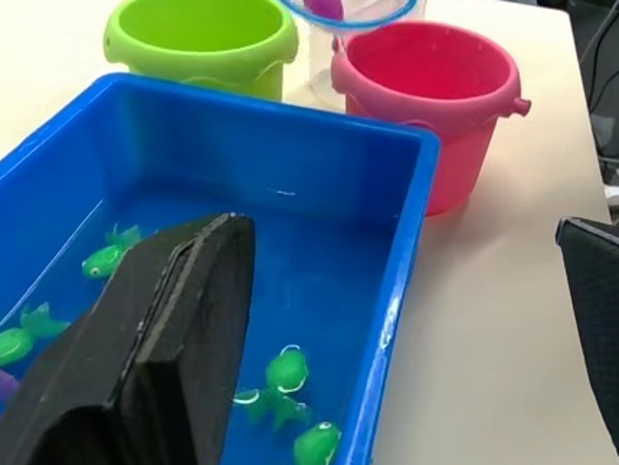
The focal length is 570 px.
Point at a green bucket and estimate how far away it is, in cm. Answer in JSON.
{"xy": [216, 36], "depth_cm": 40.0}
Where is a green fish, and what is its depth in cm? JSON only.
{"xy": [104, 259], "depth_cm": 29.4}
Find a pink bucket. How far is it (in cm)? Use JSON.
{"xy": [436, 78], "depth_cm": 38.5}
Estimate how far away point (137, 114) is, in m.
0.32
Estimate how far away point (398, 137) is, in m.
0.30
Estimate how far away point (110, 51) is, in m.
0.33
